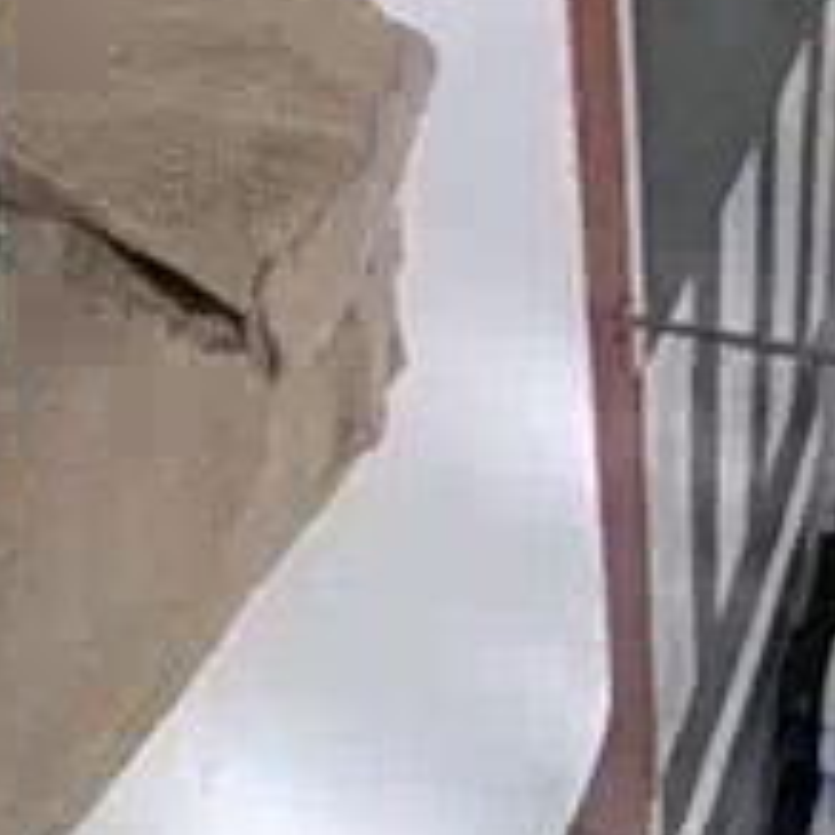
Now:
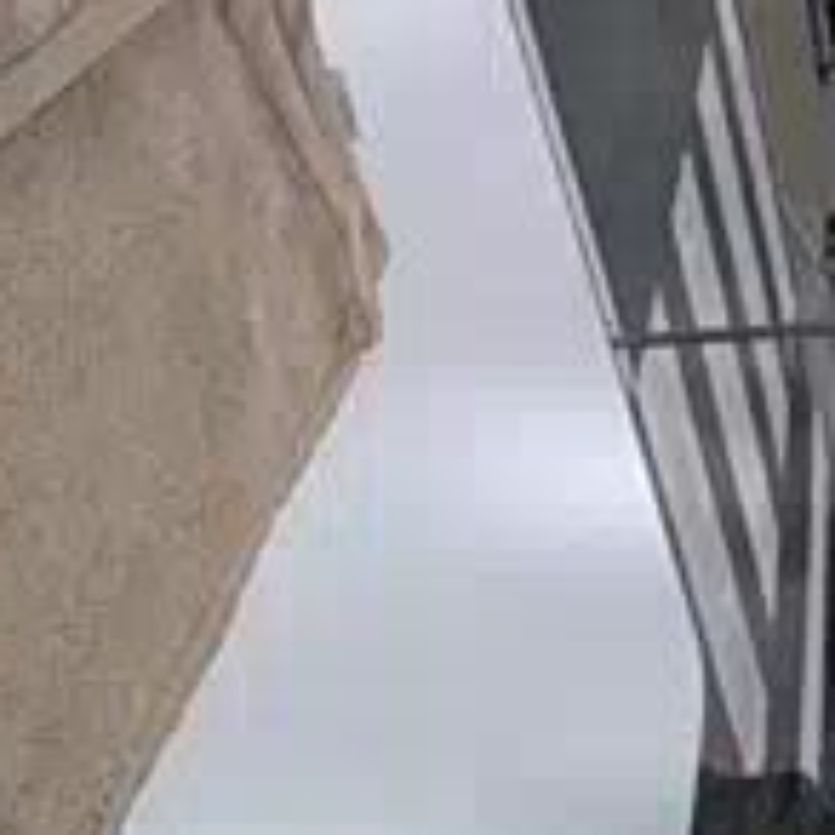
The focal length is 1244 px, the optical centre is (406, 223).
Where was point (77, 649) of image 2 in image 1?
[62, 709]
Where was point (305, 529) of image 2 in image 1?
[273, 598]
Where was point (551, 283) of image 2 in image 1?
[554, 368]
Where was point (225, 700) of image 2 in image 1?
[172, 740]
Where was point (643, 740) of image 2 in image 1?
[536, 773]
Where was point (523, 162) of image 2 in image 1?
[555, 260]
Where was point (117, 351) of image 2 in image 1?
[147, 470]
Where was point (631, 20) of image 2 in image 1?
[735, 6]
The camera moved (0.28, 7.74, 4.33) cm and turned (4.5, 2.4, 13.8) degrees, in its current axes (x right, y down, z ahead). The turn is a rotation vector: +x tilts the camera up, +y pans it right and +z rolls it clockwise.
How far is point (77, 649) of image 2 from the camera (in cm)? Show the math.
Match in image 1: (62, 709)
Lens distortion: small
Corrected for the turn = (62, 709) rotated by (-4.5, -2.4, -13.8) degrees = (136, 910)
Shift in y = 910 - 649 = 261 px
Pixels from centre = 910 - 223 = 687 px
Depth = (focal length * move down - pixels from centre * move ahead) / shift = (1244 * 7.74 - 687 * 4.33) / 261 = (9628.56 - 2974.71) / 261 = 6653.85 / 261 = 25.5 cm
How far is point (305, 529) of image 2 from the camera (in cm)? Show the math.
Match in image 1: (273, 598)
Lens distortion: small
Corrected for the turn = (273, 598) rotated by (-4.5, -2.4, -13.8) degrees = (325, 736)
Shift in y = 736 - 529 = 207 px
Pixels from centre = 736 - 223 = 513 px
Depth = (focal length * move down - pixels from centre * move ahead) / shift = (1244 * 7.74 - 513 * 4.33) / 207 = (9628.56 - 2221.29) / 207 = 7407.27 / 207 = 35.8 cm
